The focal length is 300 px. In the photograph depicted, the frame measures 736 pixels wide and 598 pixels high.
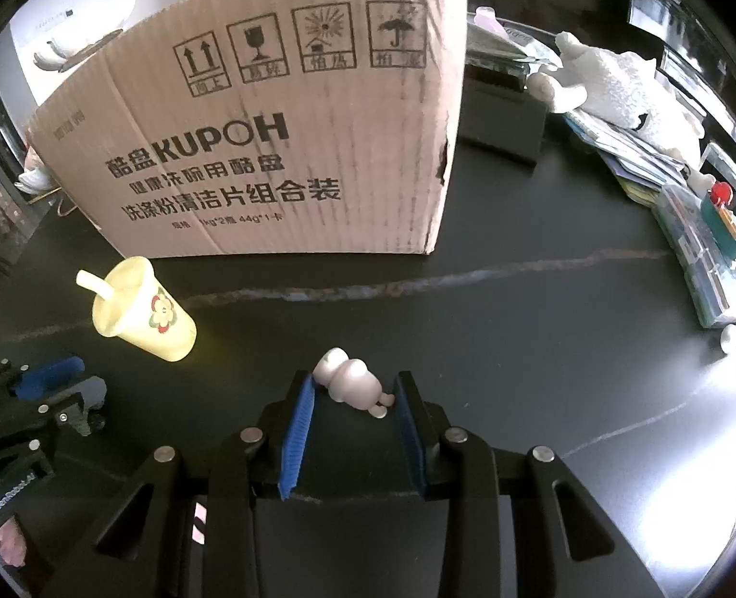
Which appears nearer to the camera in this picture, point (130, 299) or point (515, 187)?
point (130, 299)

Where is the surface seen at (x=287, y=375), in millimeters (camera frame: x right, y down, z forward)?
(-39, 37, 137)

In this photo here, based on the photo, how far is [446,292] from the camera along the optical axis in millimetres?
154

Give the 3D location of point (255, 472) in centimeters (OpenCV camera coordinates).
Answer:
(-2.8, 4.5, 6.2)

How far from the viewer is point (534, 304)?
148 millimetres

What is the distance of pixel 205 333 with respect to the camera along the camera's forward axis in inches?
5.89

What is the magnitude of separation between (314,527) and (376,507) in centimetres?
2.9

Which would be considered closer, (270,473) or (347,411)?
(270,473)

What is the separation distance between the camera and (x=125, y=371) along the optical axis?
13.8 centimetres

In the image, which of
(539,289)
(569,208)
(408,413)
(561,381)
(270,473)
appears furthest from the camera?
(569,208)

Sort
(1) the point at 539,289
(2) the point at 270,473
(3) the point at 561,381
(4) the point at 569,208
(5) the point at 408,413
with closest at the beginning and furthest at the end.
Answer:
1. (2) the point at 270,473
2. (5) the point at 408,413
3. (3) the point at 561,381
4. (1) the point at 539,289
5. (4) the point at 569,208

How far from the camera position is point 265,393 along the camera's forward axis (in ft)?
0.434

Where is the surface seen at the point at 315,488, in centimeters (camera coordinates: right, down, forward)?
(-2.2, 8.4, 11.0)

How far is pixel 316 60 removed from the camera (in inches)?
2.70

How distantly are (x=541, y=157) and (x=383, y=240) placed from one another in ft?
0.641

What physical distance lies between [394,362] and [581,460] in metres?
0.115

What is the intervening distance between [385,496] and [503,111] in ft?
0.973

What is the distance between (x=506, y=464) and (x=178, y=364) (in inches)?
6.49

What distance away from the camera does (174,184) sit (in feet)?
0.375

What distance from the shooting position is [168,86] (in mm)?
68

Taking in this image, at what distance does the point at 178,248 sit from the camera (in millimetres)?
165

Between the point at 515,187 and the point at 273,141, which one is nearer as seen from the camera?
the point at 273,141

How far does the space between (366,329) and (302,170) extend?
8.1cm
